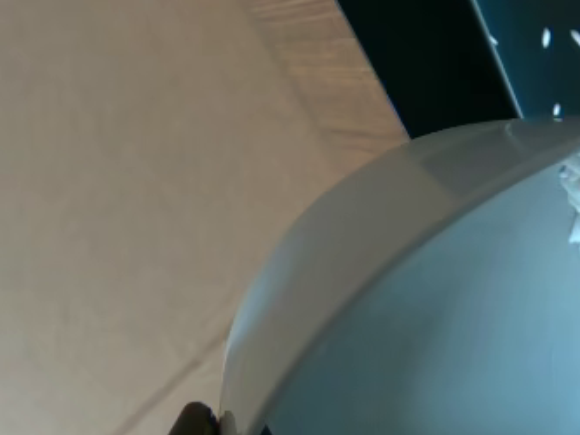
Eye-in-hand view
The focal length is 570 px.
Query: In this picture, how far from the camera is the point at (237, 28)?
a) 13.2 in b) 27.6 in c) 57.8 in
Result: a) 13.2 in
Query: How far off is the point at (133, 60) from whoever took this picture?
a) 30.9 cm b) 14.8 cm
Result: a) 30.9 cm
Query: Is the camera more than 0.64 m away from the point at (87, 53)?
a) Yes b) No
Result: b) No
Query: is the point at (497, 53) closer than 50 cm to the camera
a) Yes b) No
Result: a) Yes
